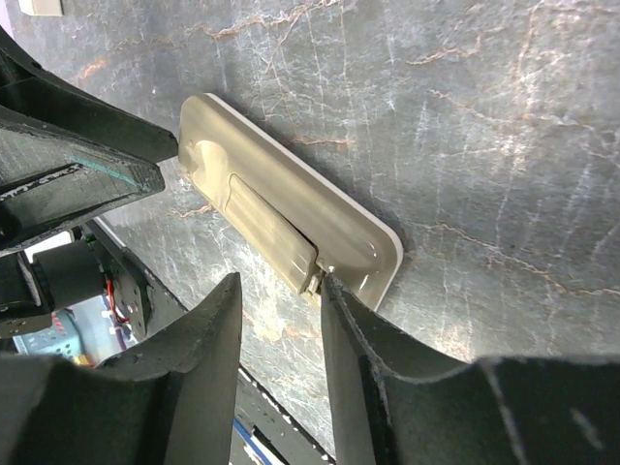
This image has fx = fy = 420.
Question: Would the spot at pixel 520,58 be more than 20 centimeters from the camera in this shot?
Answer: No.

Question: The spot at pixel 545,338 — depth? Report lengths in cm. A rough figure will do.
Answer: Approximately 13 centimeters.

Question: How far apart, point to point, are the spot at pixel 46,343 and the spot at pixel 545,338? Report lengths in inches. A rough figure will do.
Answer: Approximately 31 inches.

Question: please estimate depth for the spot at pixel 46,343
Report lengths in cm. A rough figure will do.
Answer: Approximately 69 centimeters.

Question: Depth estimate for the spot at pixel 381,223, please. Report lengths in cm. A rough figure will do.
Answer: Approximately 15 centimeters.

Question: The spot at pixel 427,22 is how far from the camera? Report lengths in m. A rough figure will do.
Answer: Approximately 0.12 meters.

